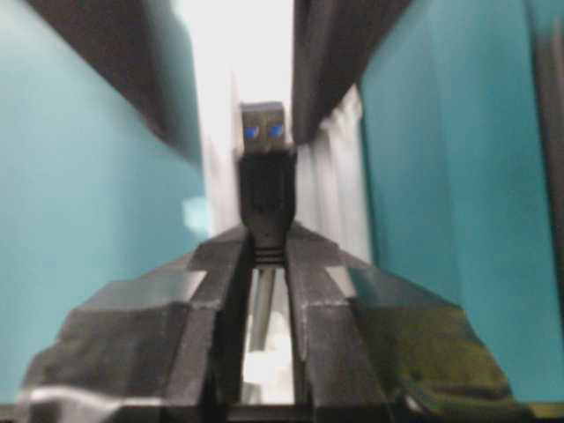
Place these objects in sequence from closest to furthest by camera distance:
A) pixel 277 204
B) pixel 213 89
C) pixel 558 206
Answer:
pixel 277 204 → pixel 213 89 → pixel 558 206

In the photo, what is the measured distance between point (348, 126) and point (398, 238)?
0.181 feet

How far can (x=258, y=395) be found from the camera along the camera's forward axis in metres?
0.206

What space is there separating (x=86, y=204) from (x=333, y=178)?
103 mm

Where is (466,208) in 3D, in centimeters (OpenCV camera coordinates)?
(8.1, -0.5, 24.6)

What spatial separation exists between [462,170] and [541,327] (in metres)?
0.075

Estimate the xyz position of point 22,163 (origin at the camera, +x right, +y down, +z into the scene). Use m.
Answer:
(-0.107, -0.024, 0.238)

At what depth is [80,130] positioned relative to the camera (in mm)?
241

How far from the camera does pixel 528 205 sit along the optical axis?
0.814ft

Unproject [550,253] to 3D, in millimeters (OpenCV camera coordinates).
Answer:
(117, 14, 247)

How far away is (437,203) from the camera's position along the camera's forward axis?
0.246 meters

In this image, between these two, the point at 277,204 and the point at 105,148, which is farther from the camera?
the point at 105,148

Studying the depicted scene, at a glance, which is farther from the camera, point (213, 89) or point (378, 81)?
point (378, 81)

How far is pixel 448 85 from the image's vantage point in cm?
25.0

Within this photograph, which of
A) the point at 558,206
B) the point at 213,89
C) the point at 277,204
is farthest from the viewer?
the point at 558,206

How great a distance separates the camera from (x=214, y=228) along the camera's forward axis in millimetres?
216

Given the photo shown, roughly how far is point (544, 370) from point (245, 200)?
0.168 metres

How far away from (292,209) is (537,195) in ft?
0.475

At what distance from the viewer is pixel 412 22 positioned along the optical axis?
0.252m

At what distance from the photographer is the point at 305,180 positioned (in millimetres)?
219

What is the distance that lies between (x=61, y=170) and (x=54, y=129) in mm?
18

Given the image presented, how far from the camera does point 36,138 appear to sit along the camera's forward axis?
24.0cm
